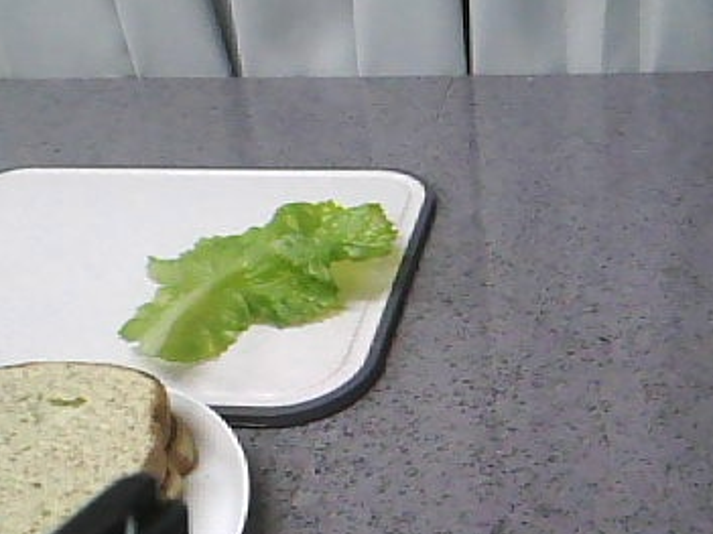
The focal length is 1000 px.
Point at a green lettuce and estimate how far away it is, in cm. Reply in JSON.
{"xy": [265, 277], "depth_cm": 51.1}
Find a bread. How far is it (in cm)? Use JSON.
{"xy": [13, 445], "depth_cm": 37.9}
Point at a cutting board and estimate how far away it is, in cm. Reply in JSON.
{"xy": [21, 269], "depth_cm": 56.7}
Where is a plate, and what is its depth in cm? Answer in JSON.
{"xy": [216, 496], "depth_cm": 38.6}
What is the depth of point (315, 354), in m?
0.476
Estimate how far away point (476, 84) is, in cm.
78.4
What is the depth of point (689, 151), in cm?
65.6
